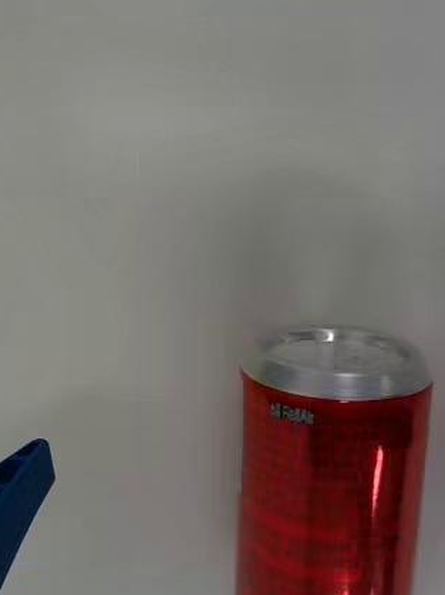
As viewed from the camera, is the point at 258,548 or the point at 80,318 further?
the point at 80,318

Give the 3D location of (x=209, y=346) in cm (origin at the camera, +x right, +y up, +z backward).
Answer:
(-0.4, -1.6, -18.6)

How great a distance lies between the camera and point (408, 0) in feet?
0.50

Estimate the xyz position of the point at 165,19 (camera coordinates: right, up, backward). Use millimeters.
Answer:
(-18, 87, -175)

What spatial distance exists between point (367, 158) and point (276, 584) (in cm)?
12.2

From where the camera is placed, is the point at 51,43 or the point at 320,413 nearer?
the point at 320,413

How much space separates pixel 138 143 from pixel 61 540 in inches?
6.02

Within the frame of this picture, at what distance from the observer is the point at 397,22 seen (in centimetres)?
15.4

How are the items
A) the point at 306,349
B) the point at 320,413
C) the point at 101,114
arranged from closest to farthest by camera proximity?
1. the point at 320,413
2. the point at 306,349
3. the point at 101,114

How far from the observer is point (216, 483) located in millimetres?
194

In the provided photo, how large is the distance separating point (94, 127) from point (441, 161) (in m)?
0.11

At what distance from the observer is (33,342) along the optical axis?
208mm

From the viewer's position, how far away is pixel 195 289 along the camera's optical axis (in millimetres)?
185

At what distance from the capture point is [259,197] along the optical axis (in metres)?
0.18

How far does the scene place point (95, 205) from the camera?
0.626ft

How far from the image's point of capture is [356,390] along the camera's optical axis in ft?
0.43

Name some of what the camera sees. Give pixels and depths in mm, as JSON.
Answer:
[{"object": "small red can", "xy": [333, 531], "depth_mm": 138}]

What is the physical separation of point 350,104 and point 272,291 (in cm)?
6.2
